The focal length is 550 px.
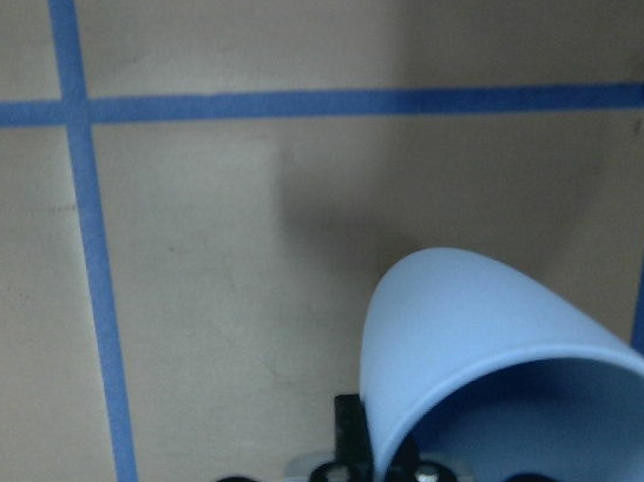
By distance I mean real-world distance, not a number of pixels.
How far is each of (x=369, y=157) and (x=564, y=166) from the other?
80mm

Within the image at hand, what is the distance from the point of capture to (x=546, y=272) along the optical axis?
9.22 inches

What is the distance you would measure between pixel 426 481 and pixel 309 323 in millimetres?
133

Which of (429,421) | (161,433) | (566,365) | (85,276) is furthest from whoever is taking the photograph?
(161,433)

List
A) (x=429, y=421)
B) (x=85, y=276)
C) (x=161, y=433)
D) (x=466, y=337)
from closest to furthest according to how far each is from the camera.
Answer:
(x=466, y=337)
(x=429, y=421)
(x=85, y=276)
(x=161, y=433)

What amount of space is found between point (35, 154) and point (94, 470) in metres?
0.151

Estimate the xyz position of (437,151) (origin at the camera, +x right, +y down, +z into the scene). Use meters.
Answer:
(0.046, -0.036, 0.217)

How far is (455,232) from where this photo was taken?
0.749 feet

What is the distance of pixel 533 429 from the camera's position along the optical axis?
18.6 cm

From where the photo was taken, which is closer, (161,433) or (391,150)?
(391,150)

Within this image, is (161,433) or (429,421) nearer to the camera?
(429,421)

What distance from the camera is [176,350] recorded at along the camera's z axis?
9.65 inches

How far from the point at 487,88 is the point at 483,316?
0.334ft

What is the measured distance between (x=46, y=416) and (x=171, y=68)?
16.9 cm

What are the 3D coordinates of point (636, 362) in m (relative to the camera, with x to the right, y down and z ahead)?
(0.091, 0.035, 0.156)

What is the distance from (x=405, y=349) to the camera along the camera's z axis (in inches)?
5.94

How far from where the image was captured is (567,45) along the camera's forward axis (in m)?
0.205

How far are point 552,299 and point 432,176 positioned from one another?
0.073m

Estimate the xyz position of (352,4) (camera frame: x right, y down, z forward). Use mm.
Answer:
(11, -88, 200)

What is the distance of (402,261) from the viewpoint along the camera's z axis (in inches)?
9.03

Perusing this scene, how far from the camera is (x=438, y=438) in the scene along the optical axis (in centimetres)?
20.4

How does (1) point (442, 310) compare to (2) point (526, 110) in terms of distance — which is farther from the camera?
(2) point (526, 110)

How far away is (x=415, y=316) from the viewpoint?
16.3 centimetres
